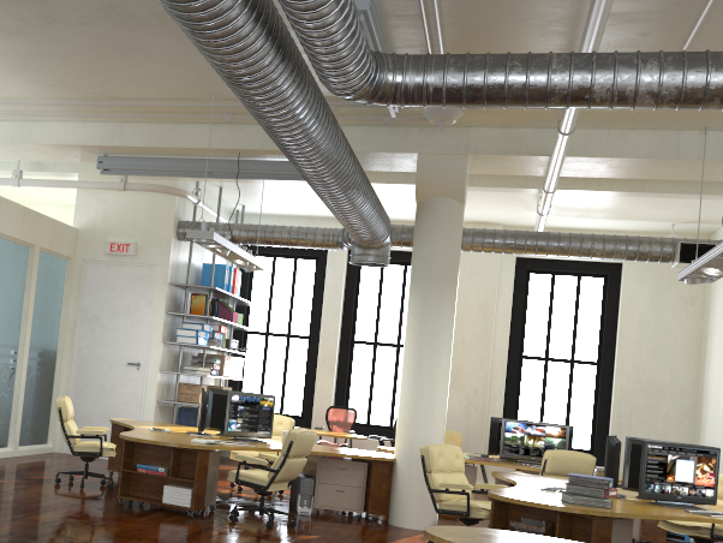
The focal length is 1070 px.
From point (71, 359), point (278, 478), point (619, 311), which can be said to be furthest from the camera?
point (619, 311)

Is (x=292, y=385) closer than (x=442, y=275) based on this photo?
No

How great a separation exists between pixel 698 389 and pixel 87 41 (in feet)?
40.4

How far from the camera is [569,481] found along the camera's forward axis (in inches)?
368

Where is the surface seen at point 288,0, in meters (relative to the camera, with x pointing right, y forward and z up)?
(-0.37, 5.56, 1.37)

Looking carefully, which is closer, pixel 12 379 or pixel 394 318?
pixel 12 379

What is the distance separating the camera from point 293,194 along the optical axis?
17.3 metres

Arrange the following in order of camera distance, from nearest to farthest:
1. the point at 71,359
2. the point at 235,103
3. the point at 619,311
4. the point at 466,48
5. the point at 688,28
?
the point at 688,28, the point at 466,48, the point at 235,103, the point at 71,359, the point at 619,311

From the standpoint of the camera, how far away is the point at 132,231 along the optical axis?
1612 centimetres

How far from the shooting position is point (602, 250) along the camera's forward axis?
49.1ft

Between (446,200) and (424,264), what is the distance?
76cm

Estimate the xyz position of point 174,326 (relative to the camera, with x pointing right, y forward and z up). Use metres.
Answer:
(-2.82, 16.52, -0.84)

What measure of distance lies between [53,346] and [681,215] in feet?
30.5

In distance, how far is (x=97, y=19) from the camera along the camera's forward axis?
30.0ft

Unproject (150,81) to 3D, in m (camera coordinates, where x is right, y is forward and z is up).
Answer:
(-2.14, 11.03, 2.00)

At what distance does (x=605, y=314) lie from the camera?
753 inches

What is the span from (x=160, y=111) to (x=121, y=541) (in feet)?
18.1

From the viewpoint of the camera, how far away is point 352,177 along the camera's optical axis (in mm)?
10564

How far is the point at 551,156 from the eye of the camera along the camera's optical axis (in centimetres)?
1206

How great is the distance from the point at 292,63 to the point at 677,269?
12.9 metres

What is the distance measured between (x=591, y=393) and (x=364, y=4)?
64.8ft

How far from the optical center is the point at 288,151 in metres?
8.97

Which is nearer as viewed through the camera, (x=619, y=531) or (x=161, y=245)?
(x=619, y=531)
